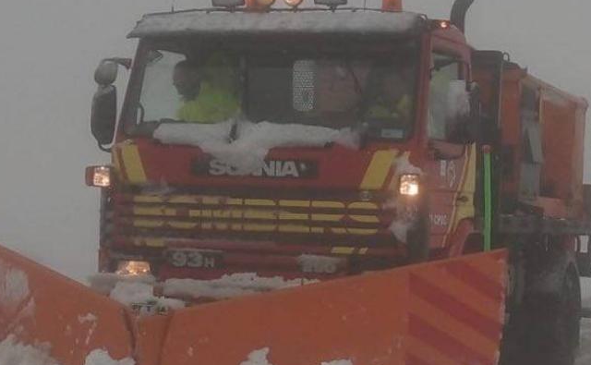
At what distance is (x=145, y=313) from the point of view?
6.65 metres

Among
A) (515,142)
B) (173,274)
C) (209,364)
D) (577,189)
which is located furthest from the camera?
(577,189)

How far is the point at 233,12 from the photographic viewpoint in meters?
8.25

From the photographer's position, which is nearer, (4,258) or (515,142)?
(4,258)

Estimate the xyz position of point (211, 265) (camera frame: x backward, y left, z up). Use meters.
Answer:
(-7.63, 0.56, -0.55)

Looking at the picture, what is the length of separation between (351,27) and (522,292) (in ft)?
12.2

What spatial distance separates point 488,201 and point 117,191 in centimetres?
255

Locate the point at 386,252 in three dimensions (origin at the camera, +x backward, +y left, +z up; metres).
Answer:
(-7.34, -0.58, -0.45)

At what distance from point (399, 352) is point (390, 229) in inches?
44.7

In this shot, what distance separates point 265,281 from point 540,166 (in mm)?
4436

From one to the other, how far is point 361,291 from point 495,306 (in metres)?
1.03

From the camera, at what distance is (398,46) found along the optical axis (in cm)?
781

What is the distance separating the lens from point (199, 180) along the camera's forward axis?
7.74 metres

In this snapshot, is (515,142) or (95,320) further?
(515,142)

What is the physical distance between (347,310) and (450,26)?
2.69 m

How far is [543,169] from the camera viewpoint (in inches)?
439

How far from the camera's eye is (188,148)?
7.81m

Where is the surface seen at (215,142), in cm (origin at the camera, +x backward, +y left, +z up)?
(-775, 54, 27)

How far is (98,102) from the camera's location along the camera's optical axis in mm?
8462

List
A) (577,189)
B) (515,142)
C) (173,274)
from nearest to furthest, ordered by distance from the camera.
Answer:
1. (173,274)
2. (515,142)
3. (577,189)

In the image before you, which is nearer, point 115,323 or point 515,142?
point 115,323

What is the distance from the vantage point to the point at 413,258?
7314 mm

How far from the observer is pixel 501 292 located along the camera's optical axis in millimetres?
7016
